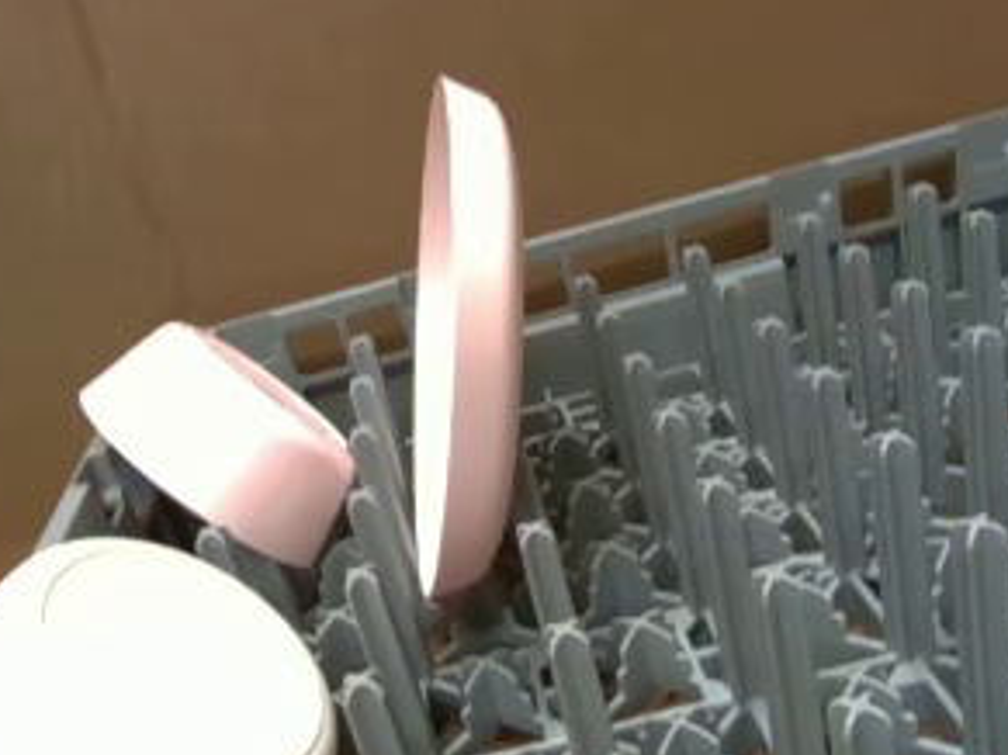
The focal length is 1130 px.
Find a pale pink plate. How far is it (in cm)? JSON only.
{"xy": [472, 226], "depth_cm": 33.3}
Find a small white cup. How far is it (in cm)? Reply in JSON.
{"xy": [112, 711], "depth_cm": 27.4}
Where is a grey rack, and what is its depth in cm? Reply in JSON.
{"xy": [798, 528], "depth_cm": 43.7}
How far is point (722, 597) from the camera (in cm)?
35.8
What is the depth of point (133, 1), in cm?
53.4
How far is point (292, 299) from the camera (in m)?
0.601
